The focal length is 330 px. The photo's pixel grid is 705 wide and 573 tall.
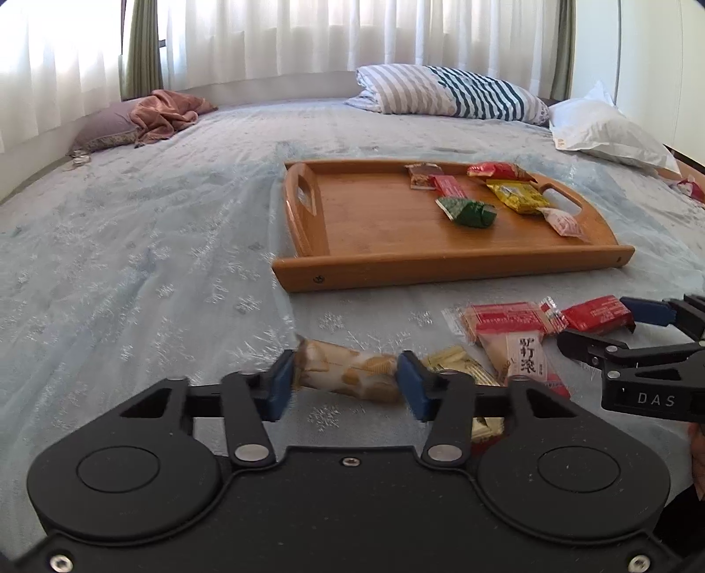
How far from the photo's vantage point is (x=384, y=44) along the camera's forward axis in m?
1.351

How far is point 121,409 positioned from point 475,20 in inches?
79.53

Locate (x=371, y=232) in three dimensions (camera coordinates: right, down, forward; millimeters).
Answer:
(18, -40, 297)

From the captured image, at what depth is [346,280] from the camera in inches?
9.19

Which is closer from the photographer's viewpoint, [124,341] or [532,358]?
[532,358]

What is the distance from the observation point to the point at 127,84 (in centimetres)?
105.1

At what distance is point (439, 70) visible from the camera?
4.078 ft

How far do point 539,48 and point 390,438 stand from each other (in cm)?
215.0

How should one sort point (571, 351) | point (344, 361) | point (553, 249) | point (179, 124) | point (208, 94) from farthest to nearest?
1. point (208, 94)
2. point (179, 124)
3. point (553, 249)
4. point (571, 351)
5. point (344, 361)

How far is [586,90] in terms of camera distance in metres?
1.217

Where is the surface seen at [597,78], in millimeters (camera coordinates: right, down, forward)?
(1270, -1024, 1092)

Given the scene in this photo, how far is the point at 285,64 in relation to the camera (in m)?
1.362

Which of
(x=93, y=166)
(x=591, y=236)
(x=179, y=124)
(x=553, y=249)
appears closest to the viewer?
(x=553, y=249)

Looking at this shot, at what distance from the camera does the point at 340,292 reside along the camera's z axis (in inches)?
9.32

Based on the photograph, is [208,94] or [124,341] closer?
[124,341]

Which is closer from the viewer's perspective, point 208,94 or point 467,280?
point 467,280

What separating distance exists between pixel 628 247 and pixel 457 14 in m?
1.700

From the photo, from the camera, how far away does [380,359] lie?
154 mm

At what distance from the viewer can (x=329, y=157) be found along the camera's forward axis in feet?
1.671

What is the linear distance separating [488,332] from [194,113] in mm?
1333

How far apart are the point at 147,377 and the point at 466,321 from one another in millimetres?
203

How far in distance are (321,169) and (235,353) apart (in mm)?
309

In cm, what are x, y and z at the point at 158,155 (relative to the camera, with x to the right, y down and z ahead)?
(-44.9, -28.5, 63.6)
